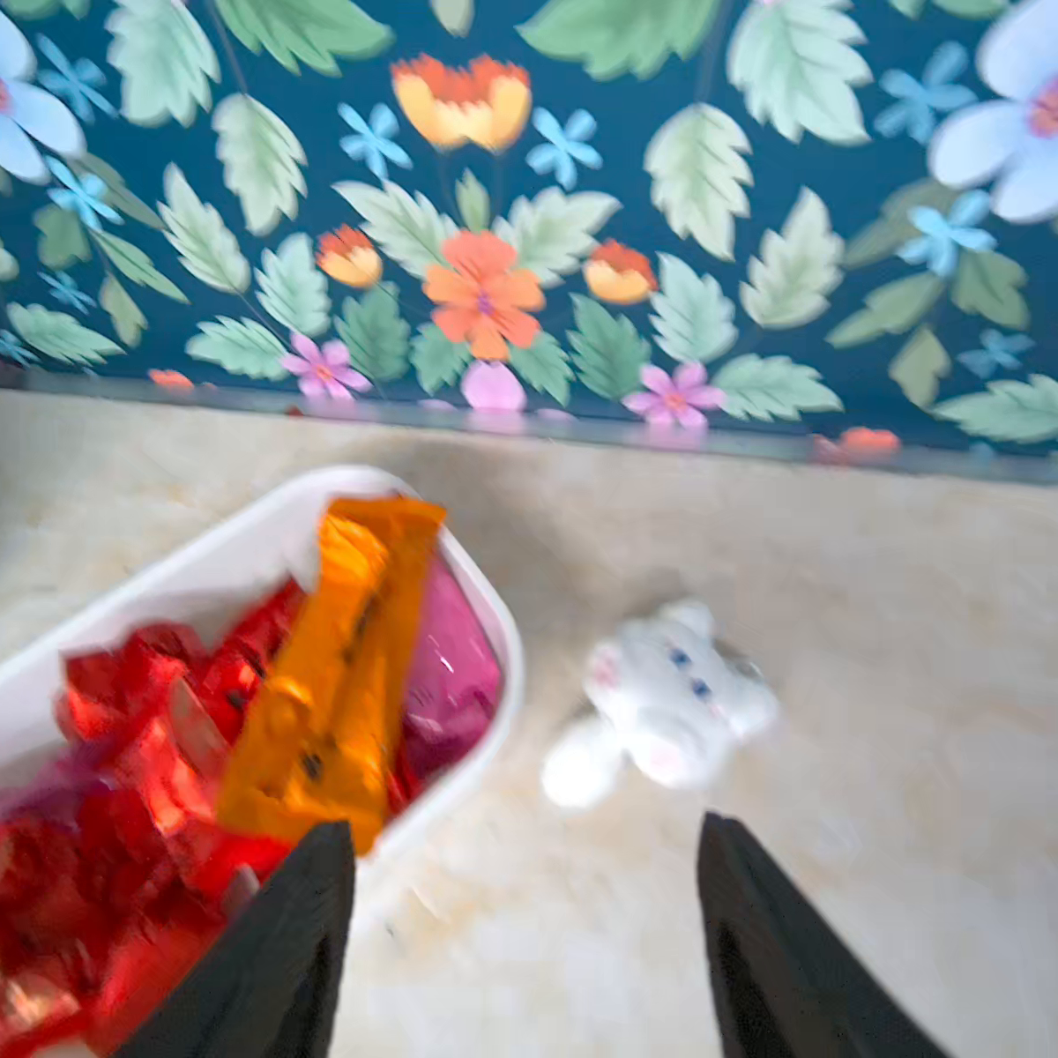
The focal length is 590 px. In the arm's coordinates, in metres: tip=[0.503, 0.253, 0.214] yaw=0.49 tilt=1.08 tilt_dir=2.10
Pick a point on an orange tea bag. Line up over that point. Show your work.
Orange tea bag: at (342, 676)
Going straight down, the gripper lands at: (535, 925)
Error right in the picture ~ -0.070 m
Error up in the picture ~ 0.071 m
Picture right, in the arm's axes = (cos(yaw), sin(yaw)) = (cos(0.49), sin(0.49)) = (0.882, 0.471)
Picture up, in the arm's axes = (-sin(yaw), cos(yaw)) = (-0.471, 0.882)
Move = error right * picture right + error up * picture up = -0.070 * (0.882, 0.471) + 0.071 * (-0.471, 0.882) = (-0.095, 0.030) m
Target = tip + move = (0.503, 0.253) + (-0.095, 0.030) = (0.408, 0.283) m
Length of the move = sqrt((-0.095)**2 + 0.030**2) = 0.100 m
Lined up before the move (within 0.02 m)? 0.100 >= 0.02, so no
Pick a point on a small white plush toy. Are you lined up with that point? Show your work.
Small white plush toy: at (668, 707)
Going straight down, the gripper lands at: (535, 925)
Error right in the picture ~ 0.062 m
Error up in the picture ~ 0.076 m
Picture right, in the arm's axes = (cos(yaw), sin(yaw)) = (cos(0.49), sin(0.49)) = (0.882, 0.471)
Picture up, in the arm's axes = (-sin(yaw), cos(yaw)) = (-0.471, 0.882)
Move = error right * picture right + error up * picture up = 0.062 * (0.882, 0.471) + 0.076 * (-0.471, 0.882) = (0.019, 0.096) m
Target = tip + move = (0.503, 0.253) + (0.019, 0.096) = (0.522, 0.349) m
Length of the move = sqrt(0.019**2 + 0.096**2) = 0.098 m
Lined up (within 0.02 m)? 0.098 >= 0.02, so no
